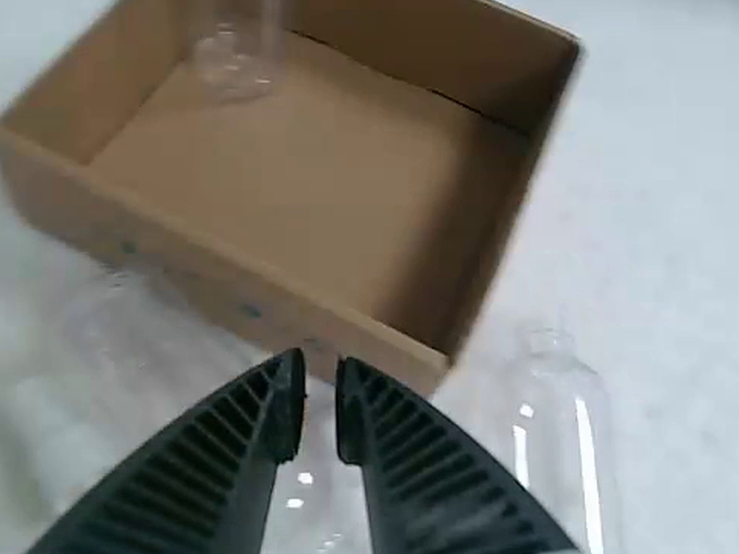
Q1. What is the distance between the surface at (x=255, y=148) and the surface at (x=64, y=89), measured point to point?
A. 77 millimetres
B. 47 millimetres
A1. A

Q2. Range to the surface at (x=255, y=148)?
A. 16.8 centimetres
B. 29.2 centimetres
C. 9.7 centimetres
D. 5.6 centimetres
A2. B

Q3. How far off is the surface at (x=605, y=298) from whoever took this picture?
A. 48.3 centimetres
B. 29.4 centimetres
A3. B

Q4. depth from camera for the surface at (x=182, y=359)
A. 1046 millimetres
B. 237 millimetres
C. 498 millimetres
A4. B

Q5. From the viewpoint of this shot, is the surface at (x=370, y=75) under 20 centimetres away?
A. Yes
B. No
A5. B

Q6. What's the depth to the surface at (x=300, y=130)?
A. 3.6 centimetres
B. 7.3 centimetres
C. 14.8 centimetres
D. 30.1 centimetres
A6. D

